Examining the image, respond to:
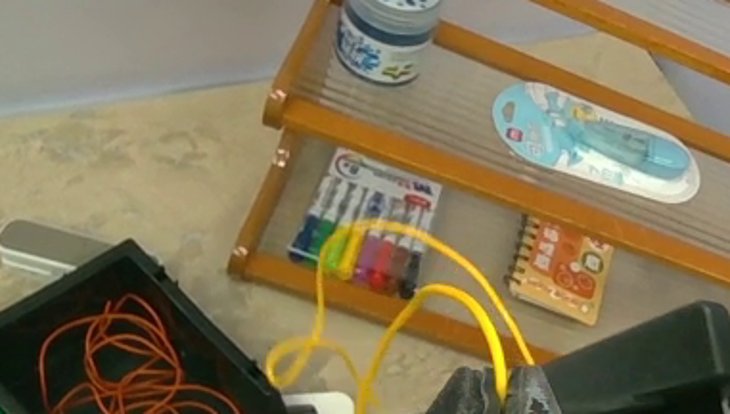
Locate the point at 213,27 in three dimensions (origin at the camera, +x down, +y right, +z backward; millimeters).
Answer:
(-146, -118, -725)

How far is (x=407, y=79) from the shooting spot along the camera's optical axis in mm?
598

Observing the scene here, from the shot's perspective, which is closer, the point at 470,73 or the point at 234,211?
the point at 470,73

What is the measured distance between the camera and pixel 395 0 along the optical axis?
54.9 centimetres

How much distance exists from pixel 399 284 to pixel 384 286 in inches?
0.47

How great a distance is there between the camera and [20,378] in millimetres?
570

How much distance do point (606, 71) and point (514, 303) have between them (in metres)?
0.247

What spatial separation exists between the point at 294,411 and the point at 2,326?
183 mm

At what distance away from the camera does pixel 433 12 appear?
555 mm

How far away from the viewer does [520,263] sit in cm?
68.8

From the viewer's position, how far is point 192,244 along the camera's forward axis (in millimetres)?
679

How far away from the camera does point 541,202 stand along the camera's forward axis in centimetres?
56.4

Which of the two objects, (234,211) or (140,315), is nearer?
(140,315)

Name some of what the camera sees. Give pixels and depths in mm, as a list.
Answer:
- black bin (39, 301): 546 mm

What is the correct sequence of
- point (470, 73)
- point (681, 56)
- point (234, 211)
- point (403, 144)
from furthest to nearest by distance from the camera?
1. point (234, 211)
2. point (470, 73)
3. point (403, 144)
4. point (681, 56)

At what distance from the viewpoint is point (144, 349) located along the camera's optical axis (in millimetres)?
591

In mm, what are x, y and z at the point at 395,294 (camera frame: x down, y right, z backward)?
(69, 26, -654)

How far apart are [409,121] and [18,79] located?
0.311 metres
